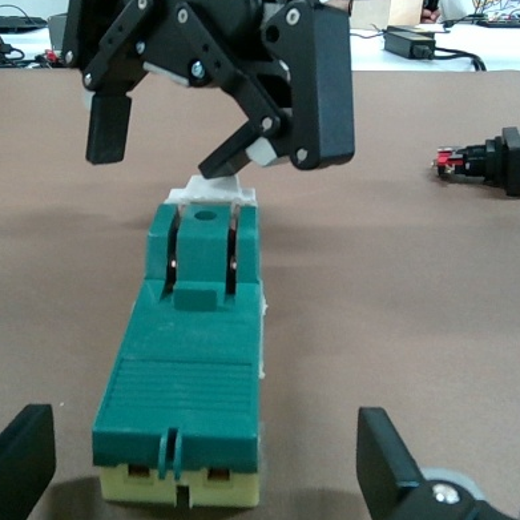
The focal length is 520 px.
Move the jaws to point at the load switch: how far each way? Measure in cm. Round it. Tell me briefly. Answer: Move 0 centimeters left and 3 centimeters up to align with the load switch.
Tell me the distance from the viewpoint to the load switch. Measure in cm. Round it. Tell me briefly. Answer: 15 centimeters from the camera.
